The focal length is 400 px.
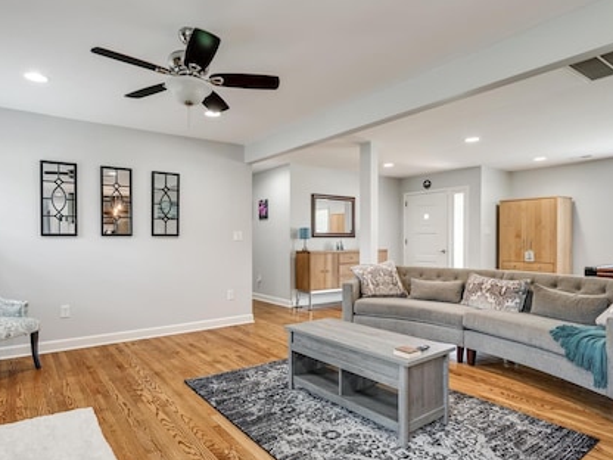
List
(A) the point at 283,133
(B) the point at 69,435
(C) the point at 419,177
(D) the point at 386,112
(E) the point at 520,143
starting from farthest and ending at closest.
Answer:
1. (C) the point at 419,177
2. (E) the point at 520,143
3. (A) the point at 283,133
4. (D) the point at 386,112
5. (B) the point at 69,435

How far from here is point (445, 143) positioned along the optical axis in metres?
5.43

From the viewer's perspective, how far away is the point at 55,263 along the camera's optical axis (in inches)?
152

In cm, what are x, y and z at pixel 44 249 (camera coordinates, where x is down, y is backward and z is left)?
(20, -381, 262)

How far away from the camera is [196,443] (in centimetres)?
213

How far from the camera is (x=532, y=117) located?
436 cm

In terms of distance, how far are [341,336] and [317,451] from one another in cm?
73

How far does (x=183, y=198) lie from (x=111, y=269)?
3.83ft

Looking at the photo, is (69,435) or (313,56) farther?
(313,56)

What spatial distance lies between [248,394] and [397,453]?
115 cm

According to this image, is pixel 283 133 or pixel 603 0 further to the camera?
pixel 283 133

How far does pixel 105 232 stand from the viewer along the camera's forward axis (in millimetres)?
4163

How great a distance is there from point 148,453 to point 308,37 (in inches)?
103

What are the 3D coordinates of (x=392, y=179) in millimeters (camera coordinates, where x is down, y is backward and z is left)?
(-1008, -8329, -1702)

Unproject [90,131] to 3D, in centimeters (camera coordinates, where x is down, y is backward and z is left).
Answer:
(-102, -411, 228)

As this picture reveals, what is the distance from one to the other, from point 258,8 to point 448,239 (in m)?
6.13

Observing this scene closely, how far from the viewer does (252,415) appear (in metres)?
2.47

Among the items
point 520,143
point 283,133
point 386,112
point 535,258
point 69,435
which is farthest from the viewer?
point 535,258

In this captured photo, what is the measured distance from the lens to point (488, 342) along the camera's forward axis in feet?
11.4

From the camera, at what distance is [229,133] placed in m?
4.70

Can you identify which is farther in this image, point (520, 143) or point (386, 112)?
point (520, 143)

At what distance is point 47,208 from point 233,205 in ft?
6.96

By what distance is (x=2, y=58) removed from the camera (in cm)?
270
